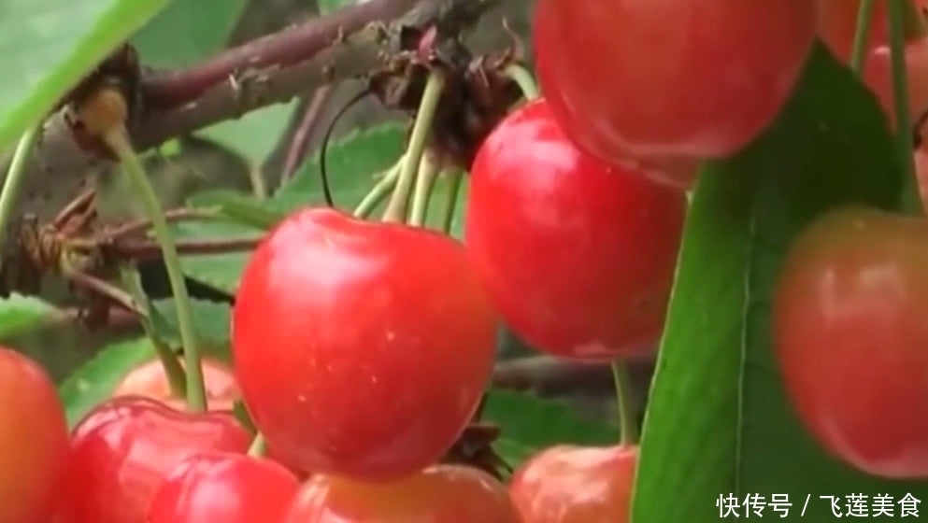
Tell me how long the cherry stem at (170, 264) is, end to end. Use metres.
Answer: I'd say 0.028 m.
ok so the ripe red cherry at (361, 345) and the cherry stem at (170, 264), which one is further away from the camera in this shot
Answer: I'd go with the cherry stem.
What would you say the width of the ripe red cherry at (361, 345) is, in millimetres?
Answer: Probably around 22 mm.
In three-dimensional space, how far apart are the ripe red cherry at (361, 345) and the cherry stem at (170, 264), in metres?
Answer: Around 0.047 m.
